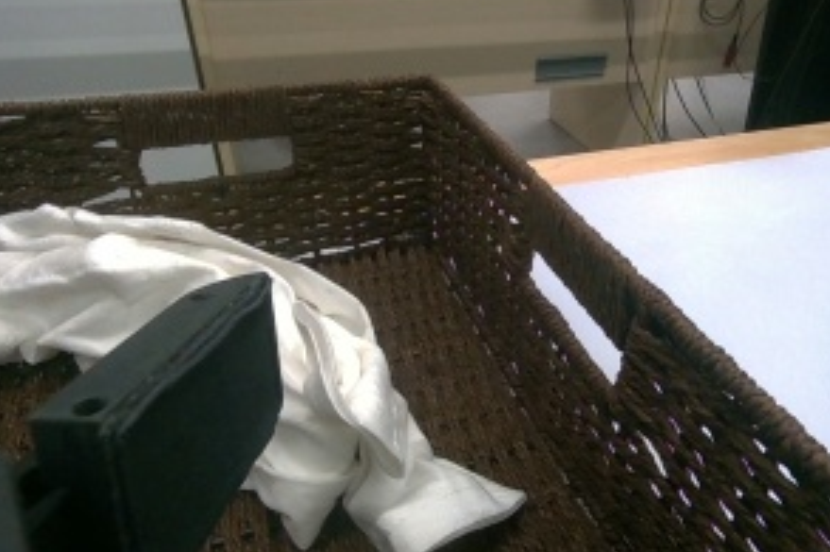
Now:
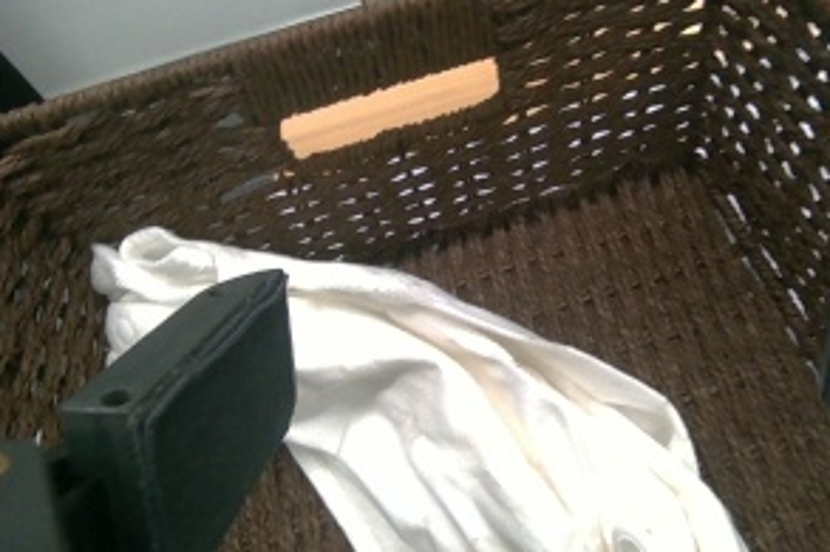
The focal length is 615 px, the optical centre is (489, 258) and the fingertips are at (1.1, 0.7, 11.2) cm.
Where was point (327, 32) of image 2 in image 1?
[185, 98]
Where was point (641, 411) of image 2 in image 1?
[345, 317]
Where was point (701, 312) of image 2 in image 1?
[417, 315]
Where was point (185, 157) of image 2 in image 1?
[66, 162]
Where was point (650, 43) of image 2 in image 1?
[389, 148]
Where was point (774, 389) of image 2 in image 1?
[456, 351]
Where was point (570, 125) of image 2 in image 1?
[341, 199]
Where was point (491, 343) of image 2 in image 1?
[256, 263]
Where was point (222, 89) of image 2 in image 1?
[108, 118]
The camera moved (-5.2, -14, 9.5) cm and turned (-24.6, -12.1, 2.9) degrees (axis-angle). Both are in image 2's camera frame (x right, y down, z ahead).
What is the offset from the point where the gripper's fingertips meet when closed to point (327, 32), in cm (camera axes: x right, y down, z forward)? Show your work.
Match in image 1: (185, 98)
Lens distortion: small
With the camera's turn undone = (185, 98) rotated by (24.6, 12.1, -2.9) degrees = (271, -194)
Disparity in y = -194 - 32 = -226 px
Pixels from centre = -194 - 258 = -452 px
Depth = (focal length · move down - pixels from centre · move ahead) / disparity = (615 · (-14) - (-452) · 9.5) / (-226) = (-8610 - (-4294)) / (-226) = -4316 / (-226) = 19.1 cm
Right of the camera = (x - centre x) · depth / focal length = (327 - 489) · 19.1 / 615 = -5.0 cm
Down from the camera = (y - centre y) · depth / focal length = (32 - 258) · 19.1 / 615 = -7.0 cm
From the fingertips = (right, down, depth) - fingertips = (-5.0, -7.0, 19.1) - (1.1, 0.7, 11.2) = (-6.1, -7.7, 7.9) cm
Between the fingers? no
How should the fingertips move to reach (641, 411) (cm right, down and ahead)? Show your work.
Match in image 1: (345, 317)
Lens distortion: small
With the camera's turn undone = (345, 317) rotated by (24.6, 12.1, -2.9) degrees = (472, 50)
Disparity in y = 50 - 411 = -361 px
Pixels from centre = 50 - 258 = -208 px
Depth = (focal length · move down - pixels from centre · move ahead) / disparity = (615 · (-14) - (-208) · 9.5) / (-361) = (-8610 - (-1976)) / (-361) = -6634 / (-361) = 18.4 cm
Right of the camera = (x - centre x) · depth / focal length = (641 - 489) · 18.4 / 615 = 4.5 cm
Down from the camera = (y - centre y) · depth / focal length = (411 - 258) · 18.4 / 615 = 4.6 cm
From the fingertips = (right, down, depth) - fingertips = (4.5, 4.6, 18.4) - (1.1, 0.7, 11.2) = (3.4, 3.9, 7.2) cm
Between the fingers? no
